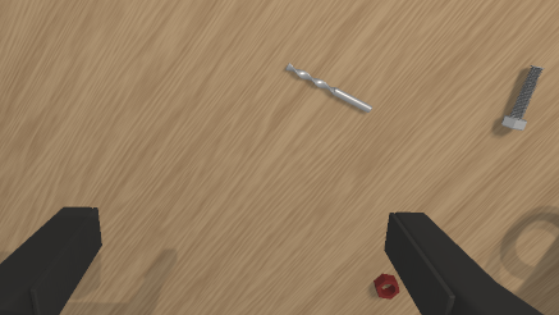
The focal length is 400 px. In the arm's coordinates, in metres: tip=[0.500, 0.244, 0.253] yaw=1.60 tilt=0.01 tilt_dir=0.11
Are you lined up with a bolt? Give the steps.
Bolt: pixel (522, 101)
Spot straight below the gripper: (245, 82)
Error right in the picture ~ 0.177 m
Error up in the picture ~ -0.008 m
Picture right, in the arm's axes = (cos(yaw), sin(yaw)) = (cos(1.60), sin(1.60)) = (-0.029, 1.000)
Picture up, in the arm's axes = (-sin(yaw), cos(yaw)) = (-1.000, -0.029)
Move = error right * picture right + error up * picture up = 0.177 * (-0.029, 1.000) + (-0.008) * (-1.000, -0.029) = (0.003, 0.177) m
Goal = tip + move = (0.500, 0.244) + (0.003, 0.177) = (0.503, 0.421) m
Distance to move = sqrt(0.003**2 + 0.177**2) = 0.177 m
Lined up (within 0.02 m)? 0.177 >= 0.02, so no
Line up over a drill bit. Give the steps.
Drill bit: pixel (331, 90)
Spot straight below the gripper: (245, 82)
Error right in the picture ~ 0.056 m
Error up in the picture ~ -0.004 m
Picture right, in the arm's axes = (cos(yaw), sin(yaw)) = (cos(1.60), sin(1.60)) = (-0.029, 1.000)
Picture up, in the arm's axes = (-sin(yaw), cos(yaw)) = (-1.000, -0.029)
Move = error right * picture right + error up * picture up = 0.056 * (-0.029, 1.000) + (-0.004) * (-1.000, -0.029) = (0.002, 0.056) m
Goal = tip + move = (0.500, 0.244) + (0.002, 0.056) = (0.502, 0.300) m
Distance to move = sqrt(0.002**2 + 0.056**2) = 0.056 m
Lined up already (within 0.02 m)? 0.056 >= 0.02, so no
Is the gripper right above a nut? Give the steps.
Nut: pixel (386, 291)
Spot straight below the gripper: (245, 82)
Error right in the picture ~ 0.111 m
Error up in the picture ~ -0.159 m
Picture right, in the arm's axes = (cos(yaw), sin(yaw)) = (cos(1.60), sin(1.60)) = (-0.029, 1.000)
Picture up, in the arm's axes = (-sin(yaw), cos(yaw)) = (-1.000, -0.029)
Move = error right * picture right + error up * picture up = 0.111 * (-0.029, 1.000) + (-0.159) * (-1.000, -0.029) = (0.156, 0.116) m
Goal = tip + move = (0.500, 0.244) + (0.156, 0.116) = (0.656, 0.360) m
Distance to move = sqrt(0.156**2 + 0.116**2) = 0.194 m
Lined up (within 0.02 m)? 0.194 >= 0.02, so no
